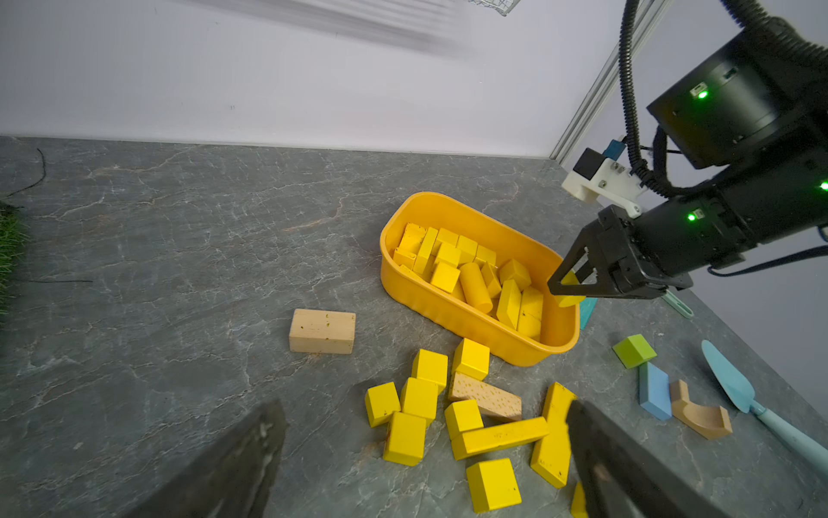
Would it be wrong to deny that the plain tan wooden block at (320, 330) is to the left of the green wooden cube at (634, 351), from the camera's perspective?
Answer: yes
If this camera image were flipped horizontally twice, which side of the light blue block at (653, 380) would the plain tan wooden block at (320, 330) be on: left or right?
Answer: left
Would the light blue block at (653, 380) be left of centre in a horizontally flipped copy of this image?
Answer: yes
